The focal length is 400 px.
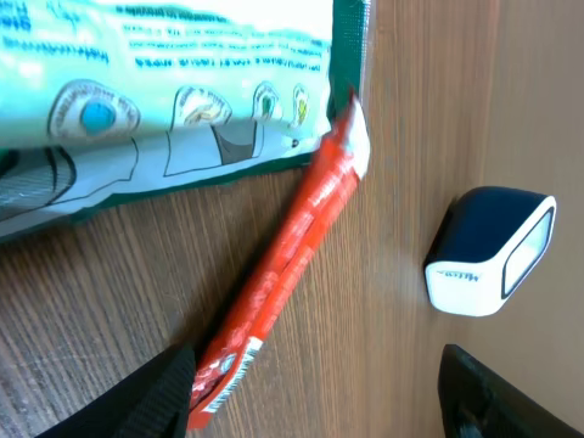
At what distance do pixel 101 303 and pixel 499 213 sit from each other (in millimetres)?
337

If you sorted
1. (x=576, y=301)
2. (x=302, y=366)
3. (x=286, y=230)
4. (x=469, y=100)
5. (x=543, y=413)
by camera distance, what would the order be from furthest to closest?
(x=576, y=301)
(x=469, y=100)
(x=302, y=366)
(x=286, y=230)
(x=543, y=413)

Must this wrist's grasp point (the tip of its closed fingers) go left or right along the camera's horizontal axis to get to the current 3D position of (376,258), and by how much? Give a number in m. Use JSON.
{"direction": "right", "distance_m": 0.051}

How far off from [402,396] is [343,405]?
0.449ft

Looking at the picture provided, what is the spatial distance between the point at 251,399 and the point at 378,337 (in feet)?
0.465

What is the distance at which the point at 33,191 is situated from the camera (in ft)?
0.266

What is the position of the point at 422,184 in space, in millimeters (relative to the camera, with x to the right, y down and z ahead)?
(105, -28, 311)

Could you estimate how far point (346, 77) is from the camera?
0.182 m

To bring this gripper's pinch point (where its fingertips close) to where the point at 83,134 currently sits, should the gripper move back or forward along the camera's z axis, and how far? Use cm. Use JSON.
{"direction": "back", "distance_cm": 3.3}

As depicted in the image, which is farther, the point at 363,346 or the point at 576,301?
the point at 576,301

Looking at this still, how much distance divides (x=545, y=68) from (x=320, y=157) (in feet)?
1.282

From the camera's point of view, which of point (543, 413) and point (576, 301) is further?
point (576, 301)

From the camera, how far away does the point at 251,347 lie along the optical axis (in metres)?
0.154

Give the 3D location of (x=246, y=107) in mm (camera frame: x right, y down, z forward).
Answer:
(-9, -23, 83)

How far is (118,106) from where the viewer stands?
0.064 meters

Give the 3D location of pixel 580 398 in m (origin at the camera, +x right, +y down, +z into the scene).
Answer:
(0.415, 0.258, 0.537)

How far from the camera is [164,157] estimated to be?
0.103 m

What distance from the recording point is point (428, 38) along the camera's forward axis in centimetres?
27.0

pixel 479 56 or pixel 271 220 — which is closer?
pixel 271 220

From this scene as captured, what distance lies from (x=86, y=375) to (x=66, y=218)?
48 millimetres

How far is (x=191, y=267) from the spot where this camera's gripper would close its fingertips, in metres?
0.060

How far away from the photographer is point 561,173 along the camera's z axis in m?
0.447

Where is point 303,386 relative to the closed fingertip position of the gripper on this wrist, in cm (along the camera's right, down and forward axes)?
(0.1, 5.6, 11.9)

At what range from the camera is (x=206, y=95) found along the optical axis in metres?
0.076

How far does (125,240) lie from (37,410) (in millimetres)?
48

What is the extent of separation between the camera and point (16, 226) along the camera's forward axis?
82 millimetres

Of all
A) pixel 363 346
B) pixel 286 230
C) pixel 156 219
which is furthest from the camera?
pixel 363 346
